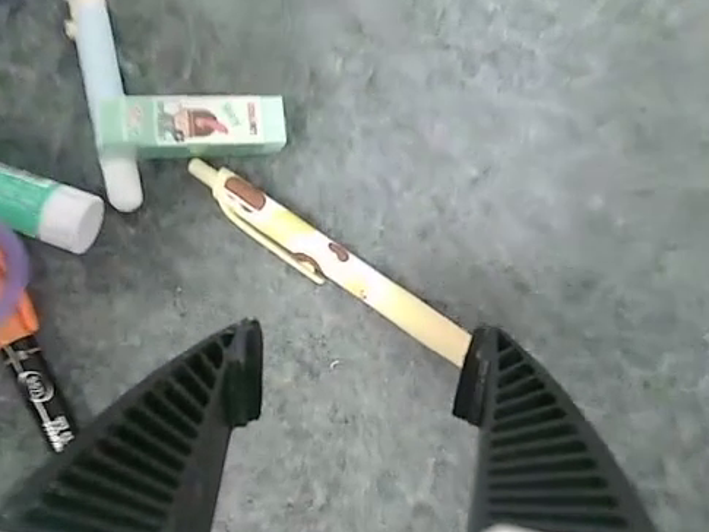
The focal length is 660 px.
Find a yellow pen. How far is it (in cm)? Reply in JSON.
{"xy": [326, 268], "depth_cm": 22.1}
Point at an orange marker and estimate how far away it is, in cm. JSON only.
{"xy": [19, 338], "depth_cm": 21.2}
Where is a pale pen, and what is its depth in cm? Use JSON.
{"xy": [94, 28], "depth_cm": 23.2}
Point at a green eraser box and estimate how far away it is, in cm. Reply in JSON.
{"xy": [192, 126], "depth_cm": 21.5}
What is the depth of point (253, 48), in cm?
24.1
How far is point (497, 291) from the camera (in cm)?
22.6
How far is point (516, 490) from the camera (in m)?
0.088
